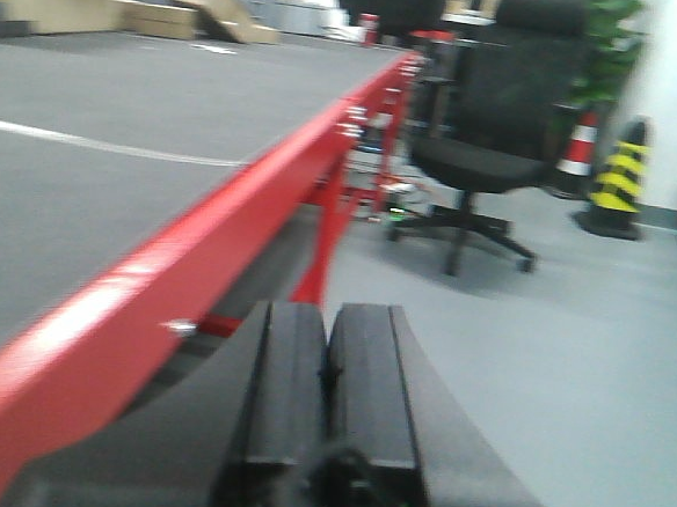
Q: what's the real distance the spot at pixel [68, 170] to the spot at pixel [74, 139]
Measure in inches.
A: 5.3 in.
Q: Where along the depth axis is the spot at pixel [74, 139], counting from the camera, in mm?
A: 723 mm.
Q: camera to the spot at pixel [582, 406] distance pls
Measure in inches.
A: 70.3 in.
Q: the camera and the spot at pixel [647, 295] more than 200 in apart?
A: No.
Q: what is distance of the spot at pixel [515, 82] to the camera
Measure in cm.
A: 261.5 cm.
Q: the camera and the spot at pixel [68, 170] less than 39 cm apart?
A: No.
